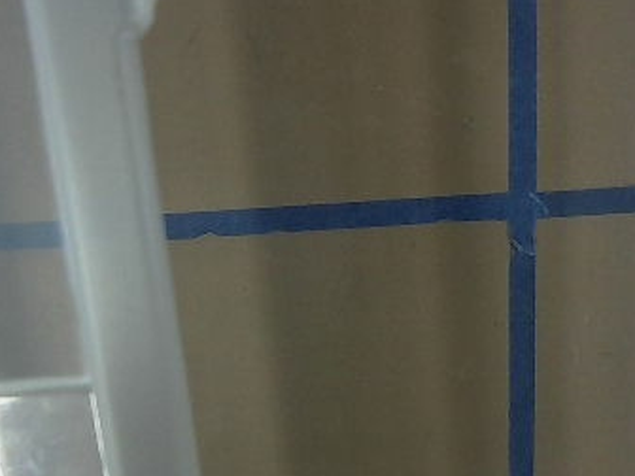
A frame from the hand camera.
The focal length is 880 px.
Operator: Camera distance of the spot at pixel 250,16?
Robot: Around 30.3 cm.
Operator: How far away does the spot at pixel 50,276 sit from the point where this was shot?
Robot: Close to 32.9 cm.
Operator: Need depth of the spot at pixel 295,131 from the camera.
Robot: Roughly 31.3 cm.
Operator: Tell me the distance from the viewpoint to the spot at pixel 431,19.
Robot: The depth is 30.2 cm.
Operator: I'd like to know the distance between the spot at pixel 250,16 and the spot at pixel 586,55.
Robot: Close to 11.7 cm.
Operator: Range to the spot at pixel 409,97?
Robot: Roughly 31.0 cm.
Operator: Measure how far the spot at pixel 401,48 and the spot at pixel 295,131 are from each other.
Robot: I'd say 4.7 cm.
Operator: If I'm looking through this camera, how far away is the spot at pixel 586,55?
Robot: 30.5 cm or so.
